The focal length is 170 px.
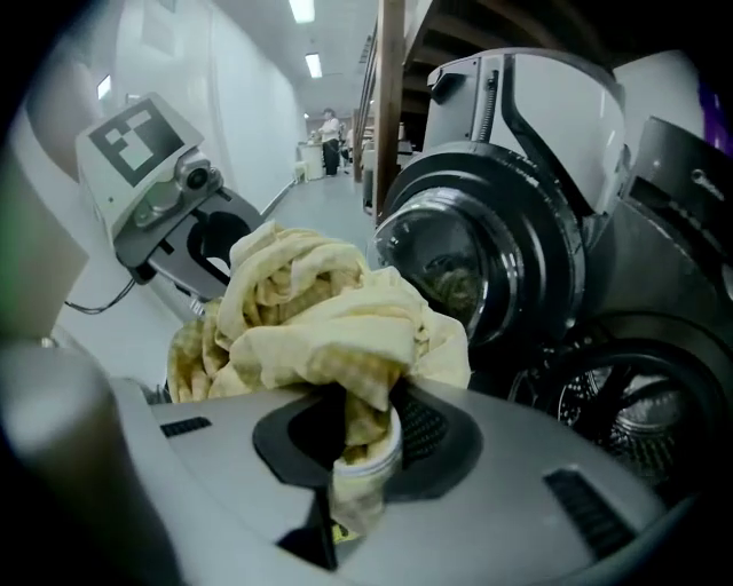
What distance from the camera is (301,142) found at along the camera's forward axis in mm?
2834

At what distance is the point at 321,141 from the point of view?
2.903m

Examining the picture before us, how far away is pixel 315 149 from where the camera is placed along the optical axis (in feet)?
9.420

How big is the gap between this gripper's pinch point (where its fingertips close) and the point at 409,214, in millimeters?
262

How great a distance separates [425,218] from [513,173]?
0.145m

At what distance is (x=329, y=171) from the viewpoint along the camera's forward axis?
10.882 feet

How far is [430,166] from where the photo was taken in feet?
0.846

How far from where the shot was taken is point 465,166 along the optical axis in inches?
8.15

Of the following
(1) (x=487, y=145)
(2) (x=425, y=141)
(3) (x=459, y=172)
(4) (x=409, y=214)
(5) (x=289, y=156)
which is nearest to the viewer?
(1) (x=487, y=145)

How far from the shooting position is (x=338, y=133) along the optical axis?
2924 mm

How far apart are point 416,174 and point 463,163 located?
0.332 feet

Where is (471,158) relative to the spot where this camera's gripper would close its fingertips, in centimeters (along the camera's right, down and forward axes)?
(14.9, -24.4, 8.8)

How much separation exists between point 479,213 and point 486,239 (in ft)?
0.130

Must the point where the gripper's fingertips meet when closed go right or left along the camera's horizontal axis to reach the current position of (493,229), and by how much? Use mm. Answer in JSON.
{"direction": "right", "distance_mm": 171}

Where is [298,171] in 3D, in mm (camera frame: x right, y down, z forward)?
(-1531, -2425, 2950)

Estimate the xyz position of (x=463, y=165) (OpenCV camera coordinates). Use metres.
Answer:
(0.136, -0.188, 0.210)

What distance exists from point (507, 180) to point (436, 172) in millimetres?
122

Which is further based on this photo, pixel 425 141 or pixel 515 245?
pixel 425 141

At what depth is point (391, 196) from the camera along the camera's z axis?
1.250ft

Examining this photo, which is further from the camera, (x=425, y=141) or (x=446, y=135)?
(x=425, y=141)

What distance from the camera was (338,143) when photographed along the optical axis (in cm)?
301.9

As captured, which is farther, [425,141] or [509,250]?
[425,141]

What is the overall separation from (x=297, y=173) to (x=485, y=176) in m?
3.950

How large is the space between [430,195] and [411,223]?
0.193 feet

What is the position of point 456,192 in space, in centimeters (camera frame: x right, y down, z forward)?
(12.9, -15.1, 23.3)

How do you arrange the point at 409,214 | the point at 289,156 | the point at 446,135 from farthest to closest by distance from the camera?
the point at 289,156
the point at 446,135
the point at 409,214
